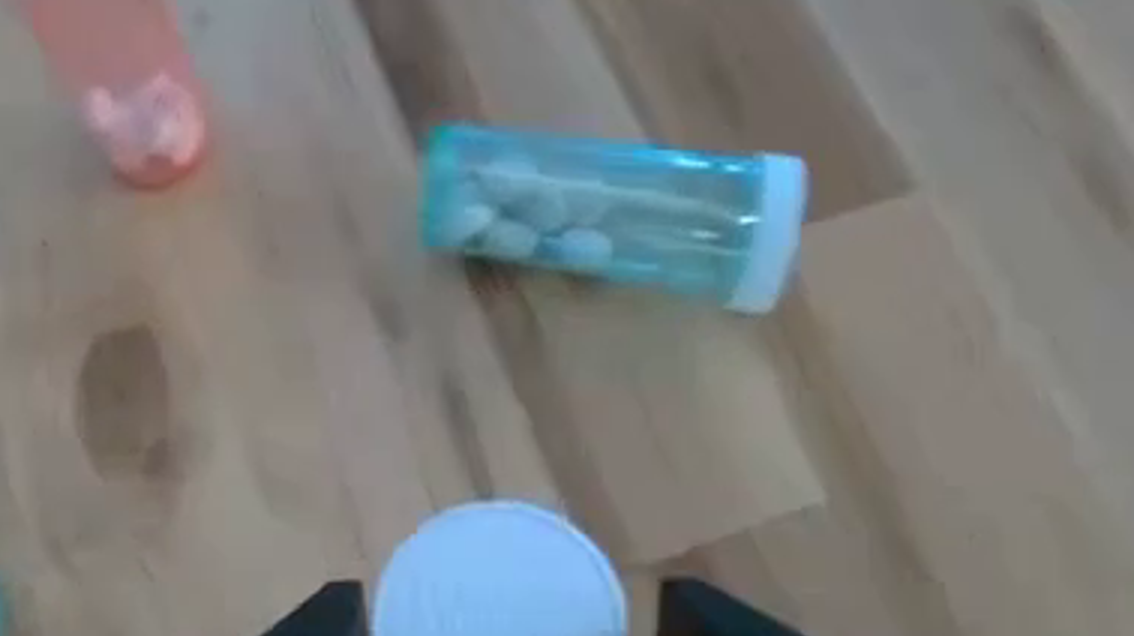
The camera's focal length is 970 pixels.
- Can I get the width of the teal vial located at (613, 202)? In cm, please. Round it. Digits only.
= 2
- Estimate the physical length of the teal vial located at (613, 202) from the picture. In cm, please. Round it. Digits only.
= 6
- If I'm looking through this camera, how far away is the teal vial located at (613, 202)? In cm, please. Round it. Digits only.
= 17
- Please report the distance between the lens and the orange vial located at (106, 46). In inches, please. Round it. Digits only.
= 6
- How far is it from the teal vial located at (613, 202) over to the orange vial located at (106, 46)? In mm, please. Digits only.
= 88
